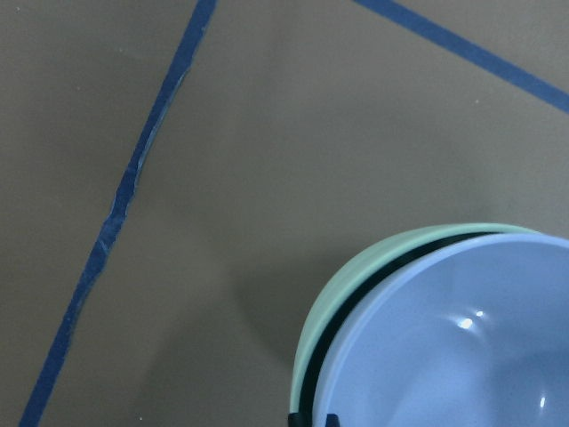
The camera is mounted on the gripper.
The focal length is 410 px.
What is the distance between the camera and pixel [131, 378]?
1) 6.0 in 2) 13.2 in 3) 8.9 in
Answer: 3) 8.9 in
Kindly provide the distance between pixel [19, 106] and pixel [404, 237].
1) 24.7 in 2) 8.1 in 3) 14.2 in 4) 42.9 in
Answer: 2) 8.1 in
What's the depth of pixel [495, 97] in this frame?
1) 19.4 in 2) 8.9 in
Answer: 2) 8.9 in
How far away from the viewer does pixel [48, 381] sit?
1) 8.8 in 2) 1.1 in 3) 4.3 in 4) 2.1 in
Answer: 1) 8.8 in
